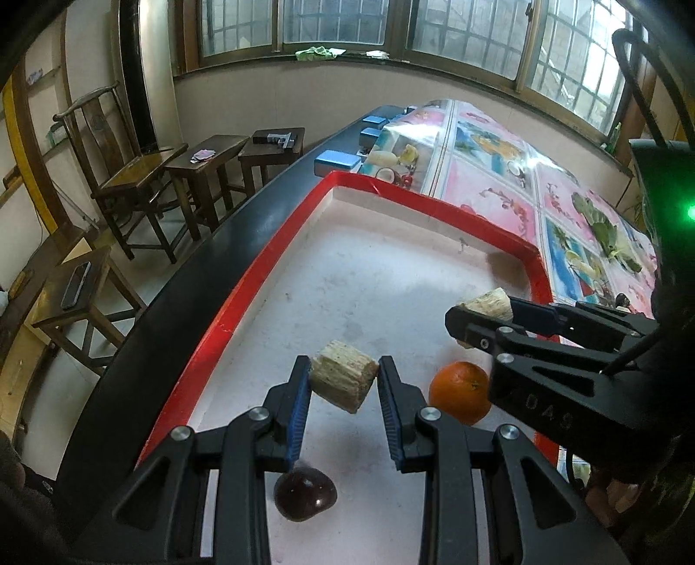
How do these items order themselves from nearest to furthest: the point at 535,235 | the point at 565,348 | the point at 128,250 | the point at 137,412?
the point at 565,348 → the point at 137,412 → the point at 535,235 → the point at 128,250

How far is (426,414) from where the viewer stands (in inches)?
3.02

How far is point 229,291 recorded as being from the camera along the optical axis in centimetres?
18.1

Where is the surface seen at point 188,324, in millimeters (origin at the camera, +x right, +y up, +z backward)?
(-108, -21, -162)

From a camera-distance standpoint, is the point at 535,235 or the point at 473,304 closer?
the point at 473,304

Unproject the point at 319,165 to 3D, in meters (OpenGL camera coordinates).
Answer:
(-0.024, 0.127, -0.242)

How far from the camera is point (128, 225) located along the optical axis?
4.151ft

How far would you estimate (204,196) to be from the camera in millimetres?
974

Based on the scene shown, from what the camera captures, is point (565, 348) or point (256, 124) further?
point (256, 124)

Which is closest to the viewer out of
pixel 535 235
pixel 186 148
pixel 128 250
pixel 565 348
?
pixel 565 348

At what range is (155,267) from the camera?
113.3 centimetres

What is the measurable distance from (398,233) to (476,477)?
7.51 inches

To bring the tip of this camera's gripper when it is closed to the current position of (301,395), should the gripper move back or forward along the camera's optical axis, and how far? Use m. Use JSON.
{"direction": "back", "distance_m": 0.039}

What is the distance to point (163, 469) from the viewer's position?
0.051 metres

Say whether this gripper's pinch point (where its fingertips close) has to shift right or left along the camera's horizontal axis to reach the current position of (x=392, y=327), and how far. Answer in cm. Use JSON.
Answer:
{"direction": "right", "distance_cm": 3.1}

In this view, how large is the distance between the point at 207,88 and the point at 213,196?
715 millimetres

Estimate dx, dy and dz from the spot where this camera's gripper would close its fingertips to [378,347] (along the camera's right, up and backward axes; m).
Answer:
(0.021, 0.002, -0.028)

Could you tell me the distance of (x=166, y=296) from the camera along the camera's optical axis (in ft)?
0.569

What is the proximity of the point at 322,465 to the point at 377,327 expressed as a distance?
3.50 inches

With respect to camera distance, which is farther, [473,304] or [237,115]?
[237,115]

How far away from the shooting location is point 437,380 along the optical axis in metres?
0.127

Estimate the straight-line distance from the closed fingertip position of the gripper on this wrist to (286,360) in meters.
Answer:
0.038

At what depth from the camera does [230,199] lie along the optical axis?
136.3cm

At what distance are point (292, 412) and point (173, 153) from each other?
140.4 cm

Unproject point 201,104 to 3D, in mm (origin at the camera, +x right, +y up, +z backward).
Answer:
(-882, 1172, -1167)

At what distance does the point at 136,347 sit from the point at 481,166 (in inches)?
15.60

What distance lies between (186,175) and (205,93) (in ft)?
2.498
